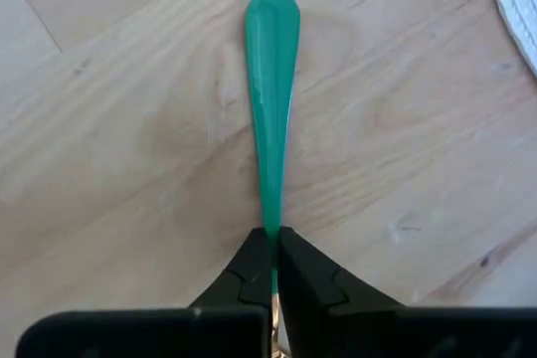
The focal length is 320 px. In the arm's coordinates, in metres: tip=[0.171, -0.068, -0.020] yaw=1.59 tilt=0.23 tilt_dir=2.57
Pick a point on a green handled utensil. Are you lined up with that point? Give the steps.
Green handled utensil: at (272, 228)
Where the gripper would land: (269, 238)
Offset right in the image: about -0.001 m
Offset up in the image: about 0.006 m
Image right, in the arm's axes = (cos(yaw), sin(yaw)) = (cos(1.59), sin(1.59)) = (-0.019, 1.000)
Image up, in the arm's axes = (-sin(yaw), cos(yaw)) = (-1.000, -0.019)
Move = offset right * image right + offset up * image up = -0.001 * (-0.019, 1.000) + 0.006 * (-1.000, -0.019) = (-0.006, -0.001) m
Goal = tip + move = (0.171, -0.068) + (-0.006, -0.001) = (0.165, -0.069) m
Length of the move = sqrt((-0.006)^2 + (-0.001)^2) = 0.006 m
Lined up (within 0.02 m)? 0.006 < 0.02, so yes
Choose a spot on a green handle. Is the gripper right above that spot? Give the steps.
Green handle: at (272, 109)
Where the gripper would land: (269, 238)
Offset right in the image: about -0.001 m
Offset up in the image: about 0.042 m
Image right, in the arm's axes = (cos(yaw), sin(yaw)) = (cos(1.59), sin(1.59)) = (-0.019, 1.000)
Image up, in the arm's axes = (-sin(yaw), cos(yaw)) = (-1.000, -0.019)
Move = offset right * image right + offset up * image up = -0.001 * (-0.019, 1.000) + 0.042 * (-1.000, -0.019) = (-0.042, -0.002) m
Goal = tip + move = (0.171, -0.068) + (-0.042, -0.002) = (0.129, -0.070) m
Length of the move = sqrt((-0.042)^2 + (-0.002)^2) = 0.042 m
Lined up (within 0.02 m)? 0.042 >= 0.02, so no
